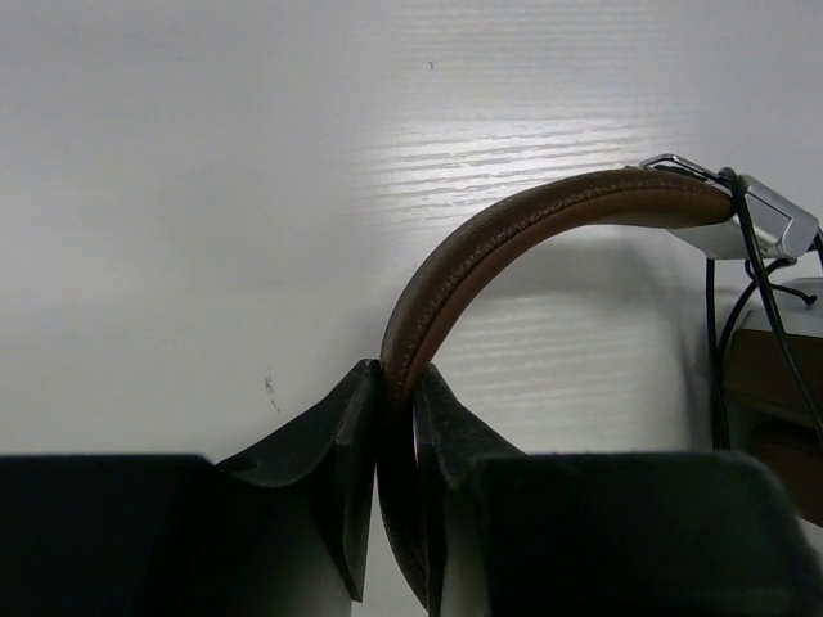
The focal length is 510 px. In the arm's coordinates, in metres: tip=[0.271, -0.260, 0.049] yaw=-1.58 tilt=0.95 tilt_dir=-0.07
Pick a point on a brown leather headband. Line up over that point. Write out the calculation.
Brown leather headband: pixel (641, 198)
Where the gripper would land: (395, 370)
Gap right in the image ≈ 0.063 m
Gap up in the image ≈ 0.044 m
Image right, in the arm's axes = (cos(yaw), sin(yaw)) = (cos(-1.58), sin(-1.58)) = (-0.009, -1.000)
Image up, in the arm's axes = (-sin(yaw), cos(yaw)) = (1.000, -0.009)
Move = gap right × image right + gap up × image up = 0.063 × (-0.009, -1.000) + 0.044 × (1.000, -0.009) = (0.043, -0.063) m
Target = tip + move = (0.271, -0.260) + (0.043, -0.063) = (0.314, -0.323) m
Length of the move = √(0.043² + (-0.063)²) = 0.076 m
Lined up already (within 0.02 m)? 0.076 ≥ 0.02, so no
